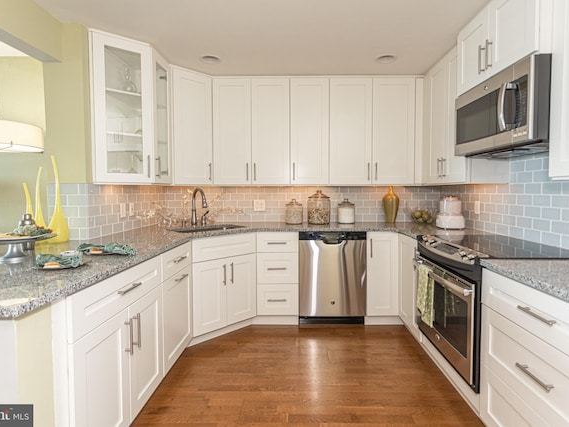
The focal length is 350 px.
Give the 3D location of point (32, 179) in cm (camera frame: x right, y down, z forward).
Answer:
(-210, -28, 288)

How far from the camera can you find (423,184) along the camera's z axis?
3348 millimetres

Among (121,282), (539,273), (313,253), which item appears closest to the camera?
(539,273)

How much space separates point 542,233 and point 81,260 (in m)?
2.58

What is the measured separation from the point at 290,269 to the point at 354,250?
0.61 m

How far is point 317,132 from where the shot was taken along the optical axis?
3.39 m

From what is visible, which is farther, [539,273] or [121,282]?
[121,282]

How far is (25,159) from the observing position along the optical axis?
2919mm

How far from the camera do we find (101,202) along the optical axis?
2.56m

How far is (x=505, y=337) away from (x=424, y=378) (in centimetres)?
95

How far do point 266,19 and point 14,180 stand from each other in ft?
8.08

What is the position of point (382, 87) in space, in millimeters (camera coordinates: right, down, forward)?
(948, -1220, 3351)

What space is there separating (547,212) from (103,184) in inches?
115

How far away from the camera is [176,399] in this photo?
6.78 ft

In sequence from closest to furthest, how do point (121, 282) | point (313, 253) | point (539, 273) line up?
point (539, 273)
point (121, 282)
point (313, 253)

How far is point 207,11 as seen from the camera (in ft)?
6.99

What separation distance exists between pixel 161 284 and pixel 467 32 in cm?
258

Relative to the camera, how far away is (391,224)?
11.4 ft

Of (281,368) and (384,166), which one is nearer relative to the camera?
(281,368)

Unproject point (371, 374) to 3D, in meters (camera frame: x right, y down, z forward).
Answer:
(0.59, 1.09, 2.34)

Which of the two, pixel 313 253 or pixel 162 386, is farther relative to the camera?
pixel 313 253

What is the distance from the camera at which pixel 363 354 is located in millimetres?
2626

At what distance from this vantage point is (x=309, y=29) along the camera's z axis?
7.77ft
